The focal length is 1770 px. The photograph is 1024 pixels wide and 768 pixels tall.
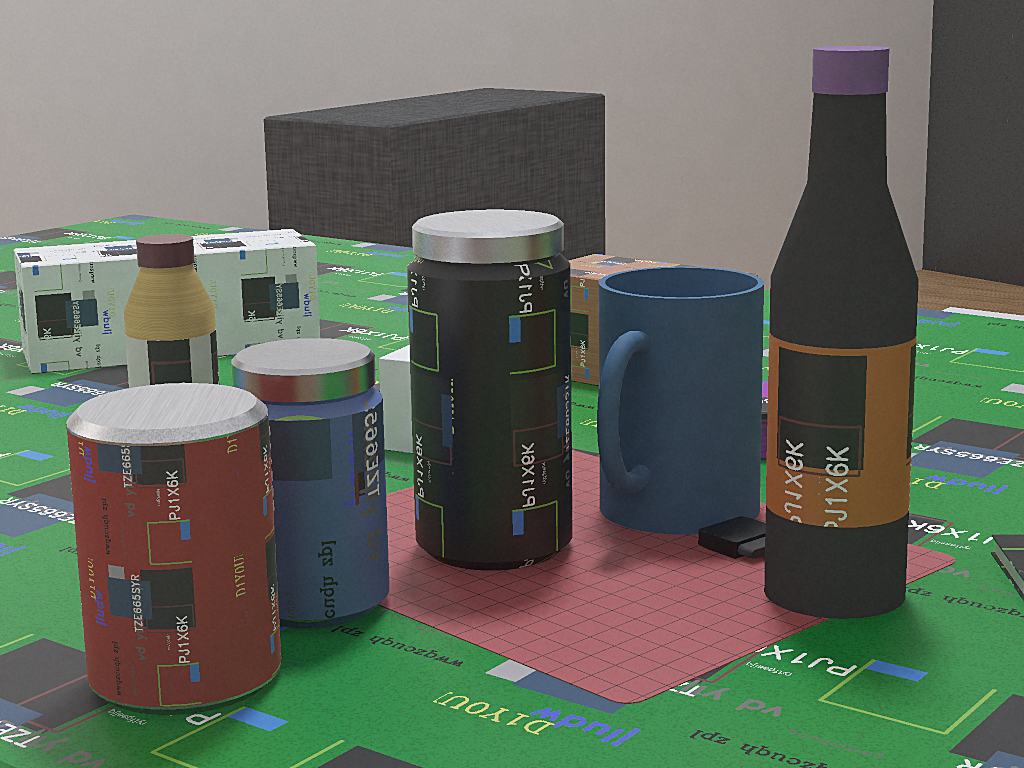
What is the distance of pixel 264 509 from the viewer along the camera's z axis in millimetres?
659

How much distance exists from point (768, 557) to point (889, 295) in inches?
4.99

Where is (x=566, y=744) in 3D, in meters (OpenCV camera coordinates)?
(0.019, 0.128, 0.626)

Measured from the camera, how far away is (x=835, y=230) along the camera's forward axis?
27.64 inches

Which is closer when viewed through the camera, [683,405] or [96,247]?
[683,405]

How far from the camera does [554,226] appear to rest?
2.536 feet

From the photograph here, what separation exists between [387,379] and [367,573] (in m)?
0.251

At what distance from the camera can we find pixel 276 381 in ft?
2.310

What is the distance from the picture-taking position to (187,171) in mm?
3251

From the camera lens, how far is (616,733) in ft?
2.079

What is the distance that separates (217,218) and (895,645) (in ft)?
8.945

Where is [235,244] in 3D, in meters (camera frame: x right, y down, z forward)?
(-0.190, -0.096, 1.217)

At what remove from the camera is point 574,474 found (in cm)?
93.3

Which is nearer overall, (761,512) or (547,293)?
(547,293)

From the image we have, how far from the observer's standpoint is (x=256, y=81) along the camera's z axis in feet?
10.843

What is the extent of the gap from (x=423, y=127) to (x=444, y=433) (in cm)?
194.1

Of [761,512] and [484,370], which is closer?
[484,370]
